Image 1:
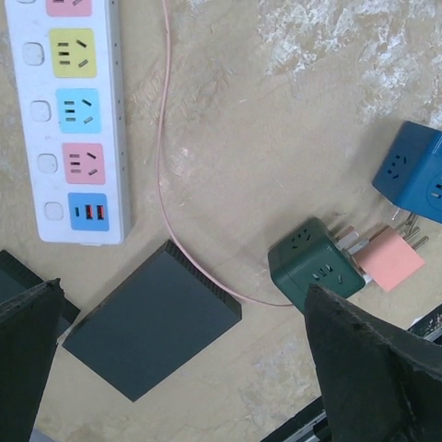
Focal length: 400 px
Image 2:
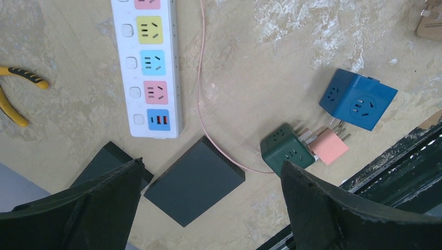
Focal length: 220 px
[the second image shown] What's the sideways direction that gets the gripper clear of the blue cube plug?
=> left
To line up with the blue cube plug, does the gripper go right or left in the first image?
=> right
